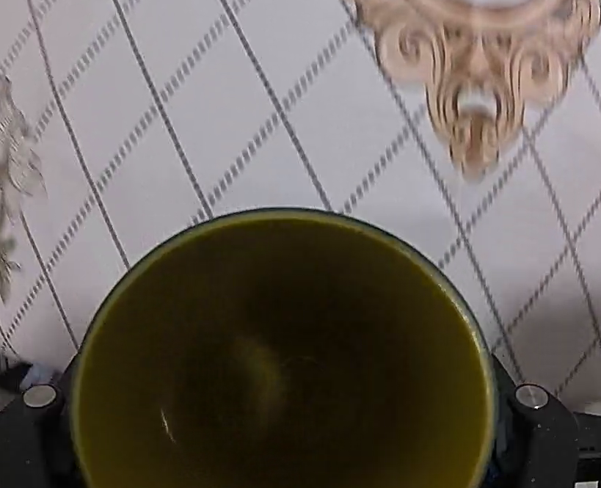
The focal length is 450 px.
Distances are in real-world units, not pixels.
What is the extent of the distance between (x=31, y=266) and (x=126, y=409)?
0.201 meters

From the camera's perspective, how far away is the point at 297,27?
0.704 ft

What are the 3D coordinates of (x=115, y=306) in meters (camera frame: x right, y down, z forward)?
(-0.034, 0.012, 0.077)

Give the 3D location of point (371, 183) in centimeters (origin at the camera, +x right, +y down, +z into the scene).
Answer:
(3.6, -3.0, 22.2)

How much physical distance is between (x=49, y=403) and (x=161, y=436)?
0.030m

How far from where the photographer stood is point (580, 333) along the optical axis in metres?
0.223

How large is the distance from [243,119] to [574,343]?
0.226m

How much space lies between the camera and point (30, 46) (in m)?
0.226

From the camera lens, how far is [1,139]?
9.22 inches

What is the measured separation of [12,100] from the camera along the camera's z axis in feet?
0.757

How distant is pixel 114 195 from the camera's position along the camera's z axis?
0.762 feet

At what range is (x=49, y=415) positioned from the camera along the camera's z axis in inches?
2.91

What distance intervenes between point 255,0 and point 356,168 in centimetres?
10.5

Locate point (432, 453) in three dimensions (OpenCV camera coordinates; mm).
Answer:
(27, 44, 84)

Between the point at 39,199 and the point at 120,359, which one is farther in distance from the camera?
the point at 39,199

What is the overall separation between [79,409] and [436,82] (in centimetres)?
21.1

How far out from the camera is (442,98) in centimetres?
21.4

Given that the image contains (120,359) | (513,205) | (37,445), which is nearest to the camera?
(37,445)

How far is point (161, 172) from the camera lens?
0.751 feet

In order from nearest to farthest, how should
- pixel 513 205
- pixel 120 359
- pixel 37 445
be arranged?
pixel 37 445 < pixel 120 359 < pixel 513 205
